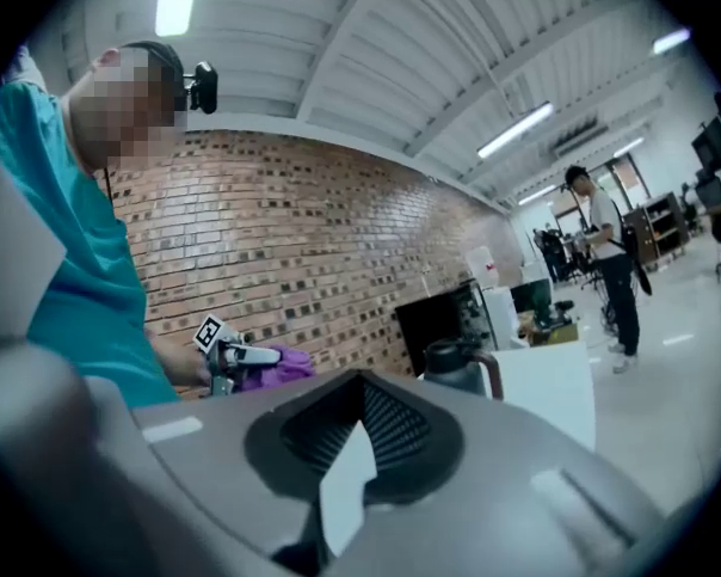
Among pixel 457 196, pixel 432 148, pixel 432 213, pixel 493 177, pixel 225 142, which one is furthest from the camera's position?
pixel 493 177

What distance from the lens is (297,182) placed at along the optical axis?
0.996 metres

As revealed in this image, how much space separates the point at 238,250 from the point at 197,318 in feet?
1.158

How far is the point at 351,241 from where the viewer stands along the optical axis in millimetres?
1089

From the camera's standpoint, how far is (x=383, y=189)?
1.416 m

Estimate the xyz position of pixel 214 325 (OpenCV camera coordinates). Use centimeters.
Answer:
(-26.8, 6.9, 27.4)

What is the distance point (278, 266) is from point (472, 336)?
1.016 meters

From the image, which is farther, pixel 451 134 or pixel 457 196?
pixel 457 196

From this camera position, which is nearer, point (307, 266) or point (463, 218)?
point (307, 266)

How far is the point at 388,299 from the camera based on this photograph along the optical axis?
112.5 cm

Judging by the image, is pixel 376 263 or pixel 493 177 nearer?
pixel 376 263

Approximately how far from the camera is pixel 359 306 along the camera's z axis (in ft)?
3.303

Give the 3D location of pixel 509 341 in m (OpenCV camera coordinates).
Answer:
(1.380, 0.494, 1.369)

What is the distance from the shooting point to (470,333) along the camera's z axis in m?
0.805

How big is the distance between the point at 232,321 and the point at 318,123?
1.941m

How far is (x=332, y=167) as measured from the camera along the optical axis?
118.1 centimetres

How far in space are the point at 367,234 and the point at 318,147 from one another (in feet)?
2.700

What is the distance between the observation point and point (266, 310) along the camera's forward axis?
750 mm

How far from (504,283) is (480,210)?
143.1cm

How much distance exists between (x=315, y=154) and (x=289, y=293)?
1064 mm

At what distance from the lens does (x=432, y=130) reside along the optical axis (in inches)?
65.21

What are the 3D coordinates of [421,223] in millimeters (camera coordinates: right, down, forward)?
(570, -596, 1568)

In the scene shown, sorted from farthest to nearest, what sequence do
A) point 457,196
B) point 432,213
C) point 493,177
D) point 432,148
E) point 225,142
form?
1. point 493,177
2. point 457,196
3. point 432,148
4. point 432,213
5. point 225,142
